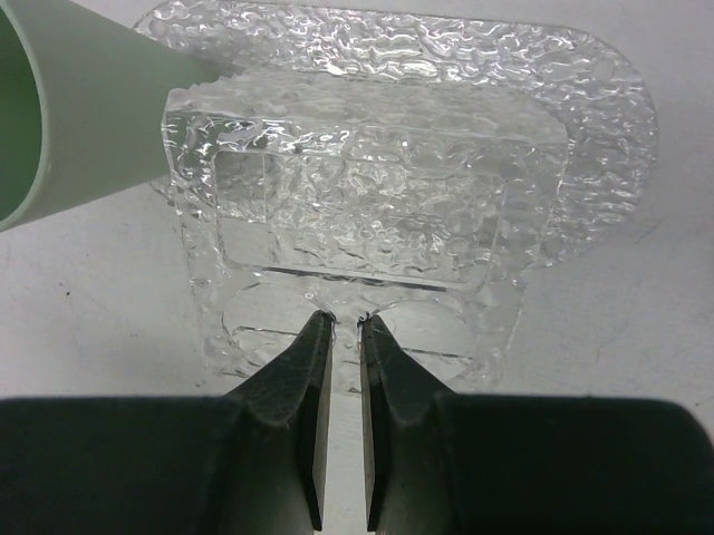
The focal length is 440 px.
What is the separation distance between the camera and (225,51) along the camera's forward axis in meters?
0.24

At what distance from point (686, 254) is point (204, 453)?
0.832ft

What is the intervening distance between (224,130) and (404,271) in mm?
60

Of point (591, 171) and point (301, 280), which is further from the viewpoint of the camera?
point (591, 171)

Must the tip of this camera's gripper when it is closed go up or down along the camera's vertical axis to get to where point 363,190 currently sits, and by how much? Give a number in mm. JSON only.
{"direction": "up", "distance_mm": 38}

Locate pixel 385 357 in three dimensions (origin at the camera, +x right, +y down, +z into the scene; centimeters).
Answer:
(0.7, 2.1, 9.9)

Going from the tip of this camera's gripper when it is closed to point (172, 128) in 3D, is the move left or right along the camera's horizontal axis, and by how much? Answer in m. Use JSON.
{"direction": "left", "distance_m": 0.043}

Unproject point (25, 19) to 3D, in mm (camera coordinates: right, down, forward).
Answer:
(-92, -69, 122)

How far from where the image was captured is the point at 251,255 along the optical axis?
12.8cm

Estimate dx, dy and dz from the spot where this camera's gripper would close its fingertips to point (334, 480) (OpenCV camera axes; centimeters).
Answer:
(-1.2, 13.6, 16.4)

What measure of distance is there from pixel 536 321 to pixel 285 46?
0.20m

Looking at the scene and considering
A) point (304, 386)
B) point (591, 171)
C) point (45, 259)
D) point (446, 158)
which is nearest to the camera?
point (304, 386)

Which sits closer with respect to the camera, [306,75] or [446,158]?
[446,158]

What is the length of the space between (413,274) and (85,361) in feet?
1.05

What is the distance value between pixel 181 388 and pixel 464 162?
29.1cm

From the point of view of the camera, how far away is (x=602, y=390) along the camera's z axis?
9.67 inches

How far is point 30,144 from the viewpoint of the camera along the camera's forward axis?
0.646ft

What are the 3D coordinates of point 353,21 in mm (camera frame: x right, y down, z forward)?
(-1, -122, 218)

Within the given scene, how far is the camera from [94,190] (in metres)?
0.16

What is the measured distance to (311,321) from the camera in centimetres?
12.9

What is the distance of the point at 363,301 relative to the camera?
5.18 inches

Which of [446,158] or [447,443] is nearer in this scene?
[447,443]

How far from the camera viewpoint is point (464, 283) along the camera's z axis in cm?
12.2

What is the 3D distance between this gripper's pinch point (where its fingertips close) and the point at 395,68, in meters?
0.14

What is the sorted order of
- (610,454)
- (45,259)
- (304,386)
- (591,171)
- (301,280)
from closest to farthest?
1. (610,454)
2. (304,386)
3. (301,280)
4. (591,171)
5. (45,259)

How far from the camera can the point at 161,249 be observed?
28.9 centimetres
